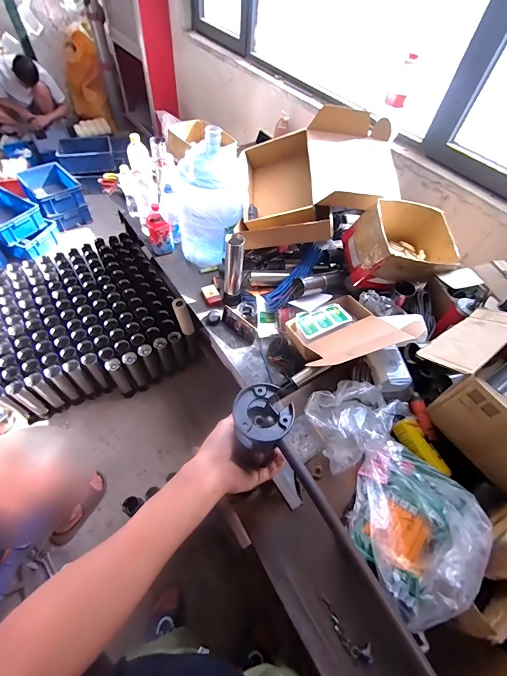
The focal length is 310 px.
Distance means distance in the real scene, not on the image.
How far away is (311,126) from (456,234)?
2.577 ft

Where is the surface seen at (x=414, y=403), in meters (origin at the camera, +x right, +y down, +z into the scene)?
(0.459, 0.187, 0.894)

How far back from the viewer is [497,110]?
1.19 meters

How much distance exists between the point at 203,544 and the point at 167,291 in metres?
1.24

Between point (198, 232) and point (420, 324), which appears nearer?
point (420, 324)

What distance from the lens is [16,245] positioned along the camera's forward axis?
2086 millimetres

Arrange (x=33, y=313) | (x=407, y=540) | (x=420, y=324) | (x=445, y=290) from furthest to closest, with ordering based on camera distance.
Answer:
(x=33, y=313) > (x=445, y=290) > (x=420, y=324) > (x=407, y=540)

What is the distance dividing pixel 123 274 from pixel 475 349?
1.69 meters

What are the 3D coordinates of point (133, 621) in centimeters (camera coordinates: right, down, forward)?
(-45.3, 106.9, 118.3)

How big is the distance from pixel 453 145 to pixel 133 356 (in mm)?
1689

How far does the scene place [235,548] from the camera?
1294 millimetres

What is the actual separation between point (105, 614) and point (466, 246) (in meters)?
1.66

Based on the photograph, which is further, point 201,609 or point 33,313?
point 33,313

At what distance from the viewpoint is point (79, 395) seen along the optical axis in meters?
1.61

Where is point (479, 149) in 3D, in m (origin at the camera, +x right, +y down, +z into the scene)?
(0.920, -0.766, 1.274)

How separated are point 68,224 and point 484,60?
2.55 meters

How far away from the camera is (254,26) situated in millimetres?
1912

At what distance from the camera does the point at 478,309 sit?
35.16 inches

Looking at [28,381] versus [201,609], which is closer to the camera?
[201,609]

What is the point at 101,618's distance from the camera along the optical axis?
30.8 cm

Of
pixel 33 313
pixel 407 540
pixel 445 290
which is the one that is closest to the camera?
pixel 407 540

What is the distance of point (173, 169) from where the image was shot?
1270 millimetres

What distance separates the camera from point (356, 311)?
1.08 meters
